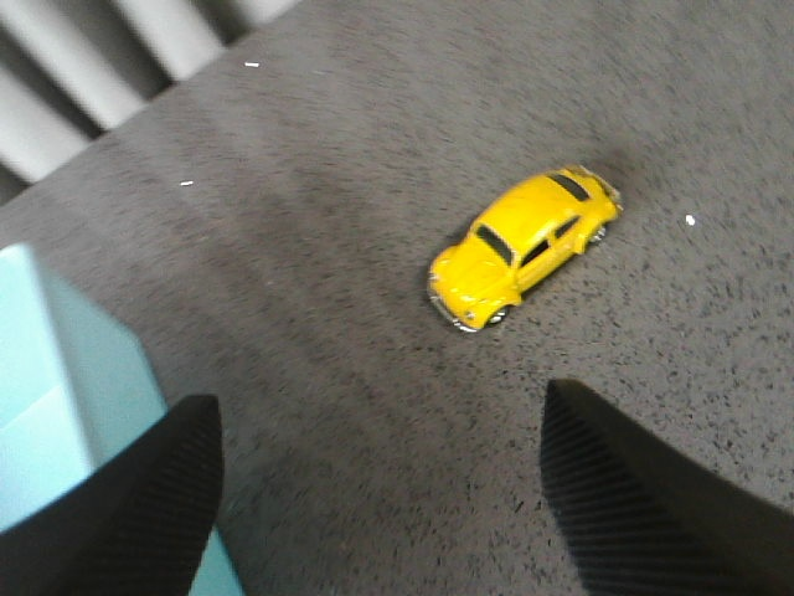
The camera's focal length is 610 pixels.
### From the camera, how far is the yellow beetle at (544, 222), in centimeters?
31.7 centimeters

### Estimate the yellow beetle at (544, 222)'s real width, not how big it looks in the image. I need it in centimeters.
4.8 centimeters

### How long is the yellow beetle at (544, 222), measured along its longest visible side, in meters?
0.115 meters

